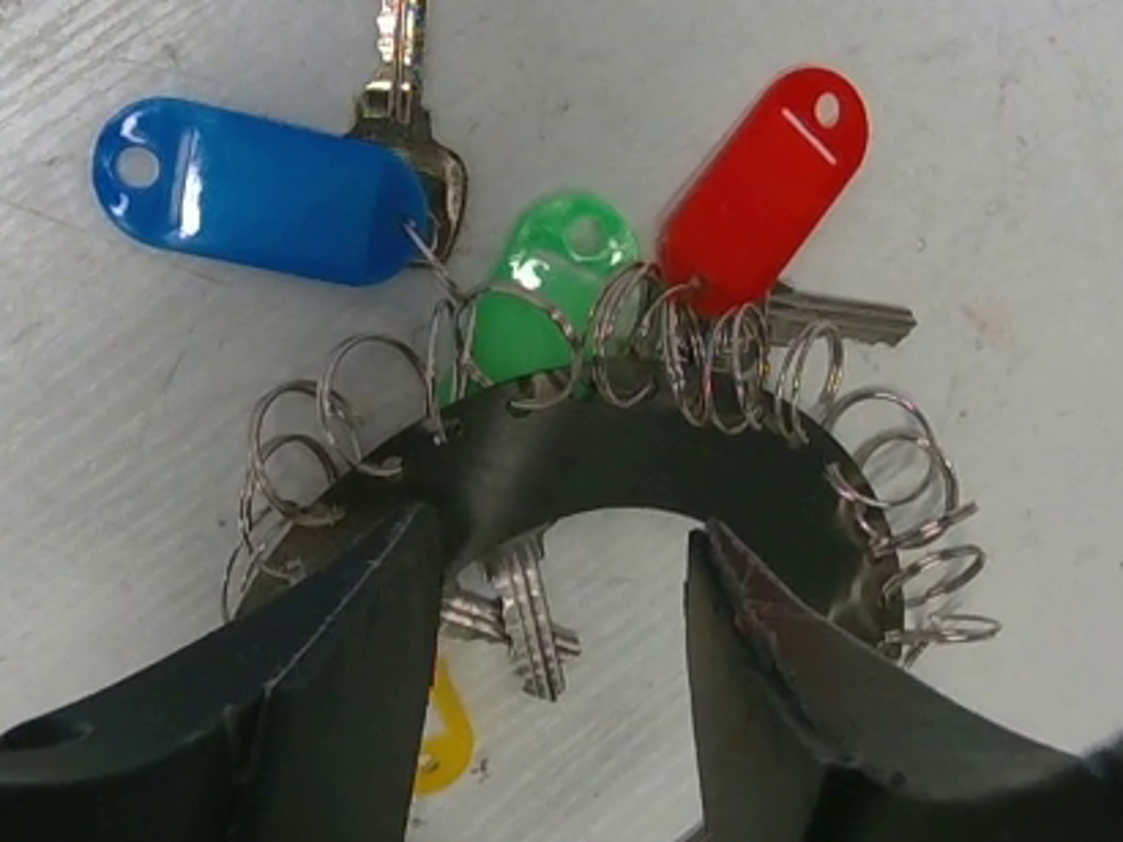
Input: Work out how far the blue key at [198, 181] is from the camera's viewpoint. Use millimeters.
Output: Roughly 155mm from the viewpoint.
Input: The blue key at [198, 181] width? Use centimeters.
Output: Roughly 2.1cm.
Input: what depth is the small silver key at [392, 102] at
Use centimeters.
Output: I'd say 16.5cm.
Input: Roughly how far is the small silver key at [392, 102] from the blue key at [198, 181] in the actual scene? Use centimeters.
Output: About 3.1cm.
